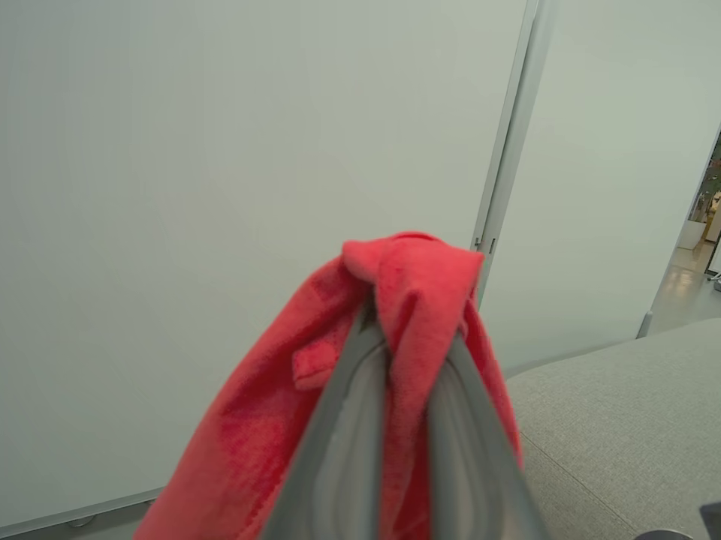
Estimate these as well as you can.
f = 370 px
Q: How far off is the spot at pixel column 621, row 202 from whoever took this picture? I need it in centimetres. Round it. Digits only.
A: 93
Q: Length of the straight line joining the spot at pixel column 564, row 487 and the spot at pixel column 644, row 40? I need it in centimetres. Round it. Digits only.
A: 96
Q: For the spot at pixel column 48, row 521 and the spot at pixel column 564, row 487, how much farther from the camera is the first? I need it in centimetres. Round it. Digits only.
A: 15
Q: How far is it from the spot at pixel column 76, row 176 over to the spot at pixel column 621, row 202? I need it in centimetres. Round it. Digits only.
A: 116
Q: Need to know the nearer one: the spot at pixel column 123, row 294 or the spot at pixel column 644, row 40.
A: spot at pixel column 123, row 294
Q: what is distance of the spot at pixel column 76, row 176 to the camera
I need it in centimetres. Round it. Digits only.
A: 41
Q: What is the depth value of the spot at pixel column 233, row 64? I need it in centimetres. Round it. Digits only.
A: 43
